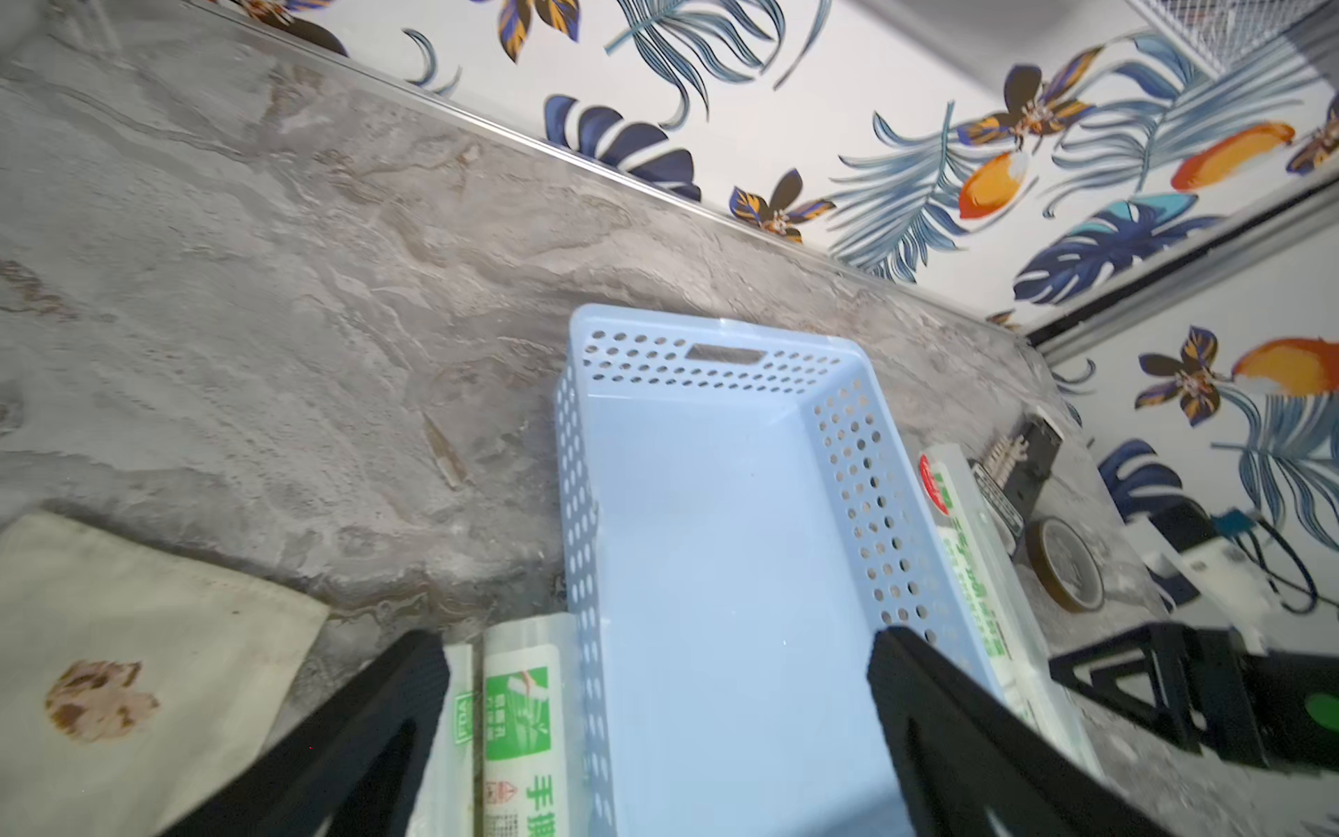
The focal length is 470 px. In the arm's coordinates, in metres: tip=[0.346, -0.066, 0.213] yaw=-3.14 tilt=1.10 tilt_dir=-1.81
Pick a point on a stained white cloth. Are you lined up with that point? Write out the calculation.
Stained white cloth: at (109, 605)
Spot straight below the gripper: (515, 693)
Error right in the image ≈ -0.167 m
Error up in the image ≈ 0.028 m
Image right, in the arm's axes = (cos(yaw), sin(yaw)) = (cos(-3.14), sin(-3.14)) = (-1.000, -0.002)
Image up, in the arm's axes = (-sin(yaw), cos(yaw)) = (0.002, -1.000)
Move = error right × image right + error up × image up = -0.167 × (-1.000, -0.002) + 0.028 × (0.002, -1.000) = (0.167, -0.028) m
Target = tip + move = (0.346, -0.066) + (0.167, -0.028) = (0.513, -0.094) m
Length of the move = √(0.167² + (-0.028)²) = 0.169 m
Lined up (within 0.02 m)? 0.169 ≥ 0.02, so no
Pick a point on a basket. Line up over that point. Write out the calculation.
Basket: at (750, 542)
Spot straight below the gripper: (515, 693)
Error right in the image ≈ 0.167 m
Error up in the image ≈ 0.097 m
Image right, in the arm's axes = (cos(yaw), sin(yaw)) = (cos(-3.14), sin(-3.14)) = (-1.000, -0.002)
Image up, in the arm's axes = (-sin(yaw), cos(yaw)) = (0.002, -1.000)
Move = error right × image right + error up × image up = 0.167 × (-1.000, -0.002) + 0.097 × (0.002, -1.000) = (-0.167, -0.097) m
Target = tip + move = (0.346, -0.066) + (-0.167, -0.097) = (0.179, -0.163) m
Length of the move = √((-0.167)² + (-0.097)²) = 0.193 m
Lined up before the move (within 0.02 m)? 0.193 ≥ 0.02, so no
